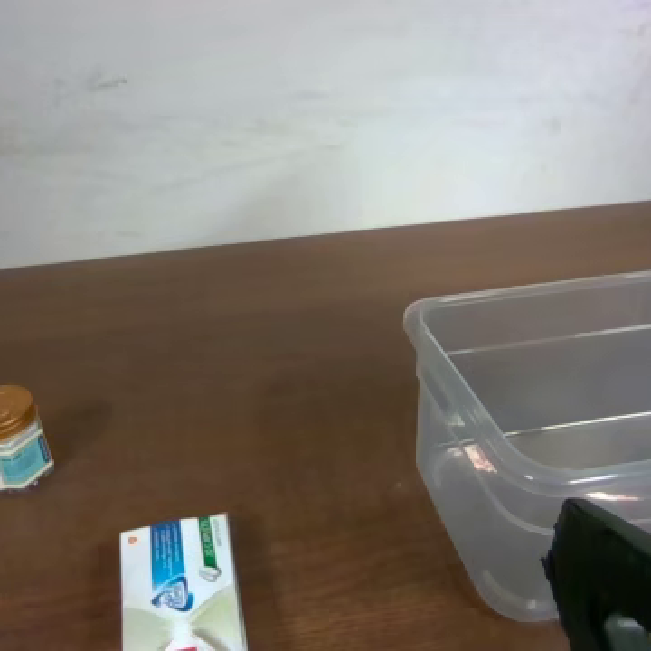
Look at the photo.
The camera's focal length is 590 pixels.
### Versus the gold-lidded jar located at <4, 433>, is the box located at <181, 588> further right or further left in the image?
Right

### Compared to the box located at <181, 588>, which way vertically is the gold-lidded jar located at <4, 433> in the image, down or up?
Up

